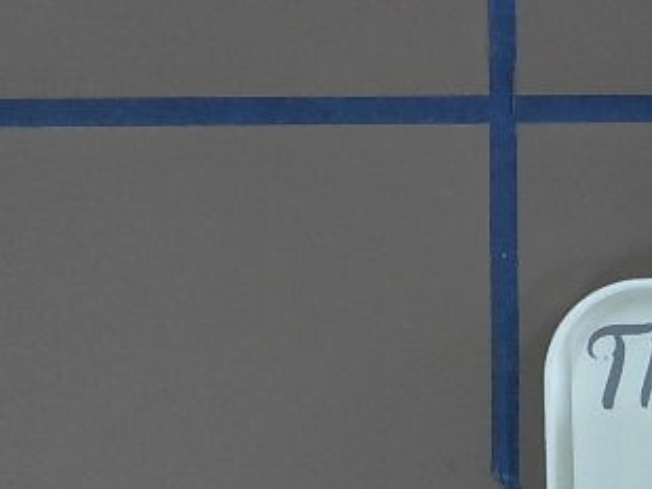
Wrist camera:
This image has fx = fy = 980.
- the spot at 560,275 depth: 34.3 cm
- the spot at 528,237 depth: 34.3 cm
- the spot at 549,279 depth: 34.4 cm
- the spot at 416,43 depth: 34.1 cm
- the spot at 562,431 depth: 34.0 cm
